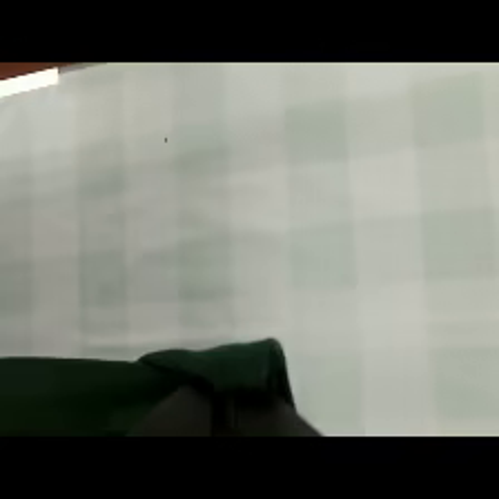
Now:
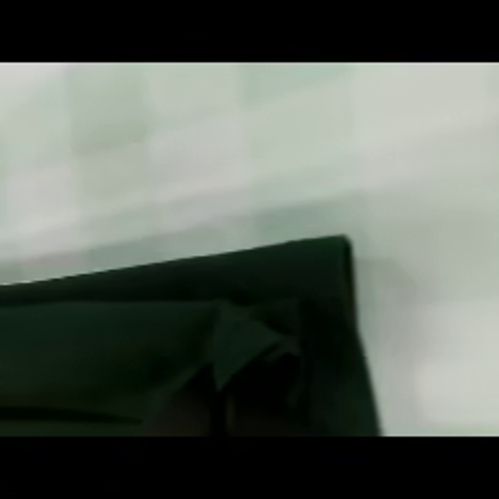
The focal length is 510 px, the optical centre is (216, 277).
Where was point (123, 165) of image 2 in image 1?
[218, 295]
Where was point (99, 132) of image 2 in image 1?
[204, 272]
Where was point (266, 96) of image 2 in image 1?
[315, 272]
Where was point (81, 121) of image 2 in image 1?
[192, 263]
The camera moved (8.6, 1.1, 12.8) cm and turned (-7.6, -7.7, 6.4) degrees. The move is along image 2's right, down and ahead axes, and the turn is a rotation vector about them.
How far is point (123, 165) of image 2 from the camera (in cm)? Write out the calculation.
Match in image 1: (218, 295)
Lens distortion: small
Without the rotation = (218, 295) rotated by (7.6, 7.7, -6.4) degrees = (285, 223)
Parallax in x = 285 - 123 = 162 px
Pixels from centre = 285 - 216 = 69 px
Depth = (focal length · move right - pixels from centre · move ahead) / parallax = (510 · 8.6 - 69 · 12.8) / 162 = (4386 - 883.2) / 162 = 3502.8 / 162 = 21.6 cm
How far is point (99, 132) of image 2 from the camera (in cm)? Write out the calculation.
Match in image 1: (204, 272)
Lens distortion: small
Without the rotation = (204, 272) rotated by (7.6, 7.7, -6.4) degrees = (269, 201)
Parallax in x = 269 - 99 = 170 px
Pixels from centre = 269 - 216 = 53 px
Depth = (focal length · move right - pixels from centre · move ahead) / parallax = (510 · 8.6 - 53 · 12.8) / 170 = (4386 - 678.4) / 170 = 3707.6 / 170 = 21.8 cm
